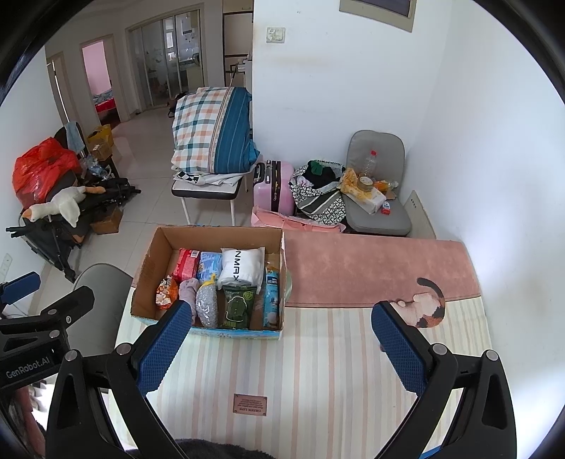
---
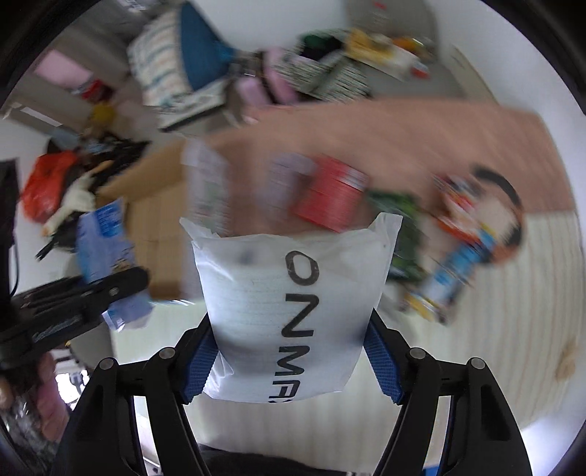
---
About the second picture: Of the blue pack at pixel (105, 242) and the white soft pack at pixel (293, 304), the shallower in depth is the white soft pack.
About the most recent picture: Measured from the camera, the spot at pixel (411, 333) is 276 mm away.
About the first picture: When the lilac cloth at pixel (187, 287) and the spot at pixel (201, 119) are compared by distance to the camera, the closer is the lilac cloth at pixel (187, 287).
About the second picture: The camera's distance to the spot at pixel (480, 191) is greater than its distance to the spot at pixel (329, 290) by 176 mm.
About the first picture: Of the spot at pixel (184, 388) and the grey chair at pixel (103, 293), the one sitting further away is the grey chair at pixel (103, 293).
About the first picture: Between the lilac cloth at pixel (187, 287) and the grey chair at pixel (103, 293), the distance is 275 mm.
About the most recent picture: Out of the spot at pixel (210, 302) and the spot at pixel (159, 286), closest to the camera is the spot at pixel (210, 302).
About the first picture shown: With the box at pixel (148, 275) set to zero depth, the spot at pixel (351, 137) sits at 671 mm.
